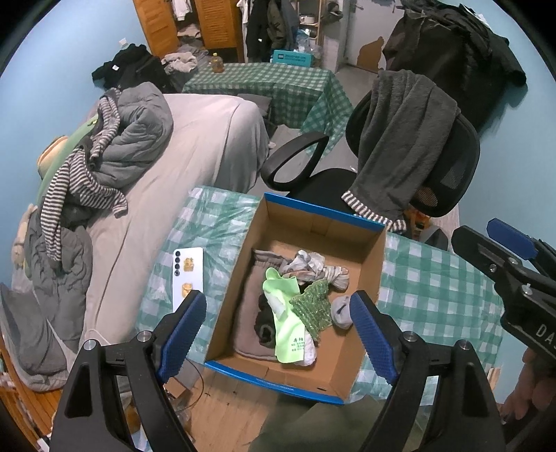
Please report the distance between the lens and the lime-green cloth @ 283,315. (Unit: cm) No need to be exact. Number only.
34
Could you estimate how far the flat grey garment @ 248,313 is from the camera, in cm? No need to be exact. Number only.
36
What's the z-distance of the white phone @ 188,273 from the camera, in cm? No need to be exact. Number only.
42
